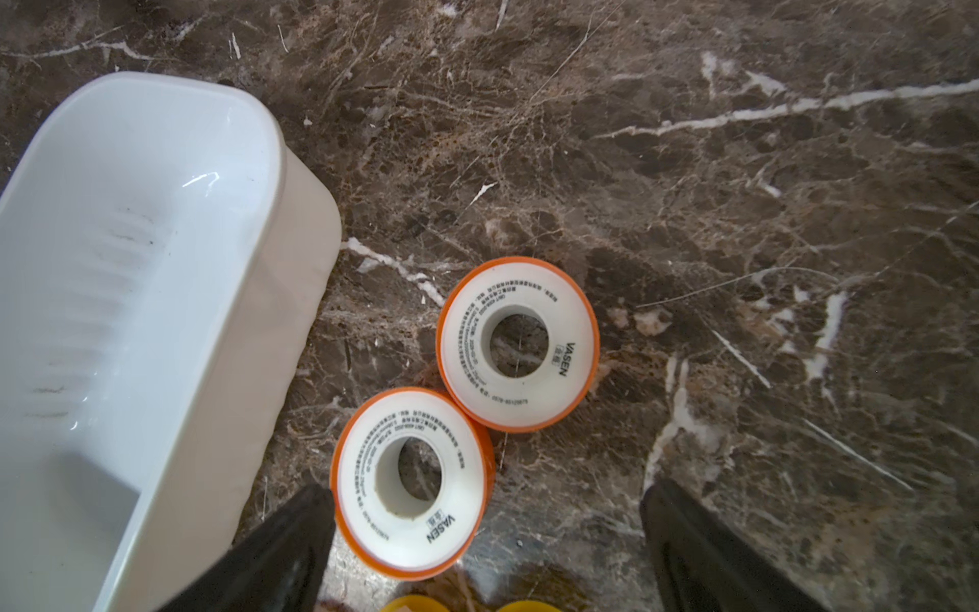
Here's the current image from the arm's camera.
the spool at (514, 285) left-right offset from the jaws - 1.1cm right
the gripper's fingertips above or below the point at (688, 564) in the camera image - above
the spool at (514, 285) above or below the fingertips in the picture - above
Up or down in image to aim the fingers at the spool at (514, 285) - up
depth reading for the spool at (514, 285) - 15.8cm
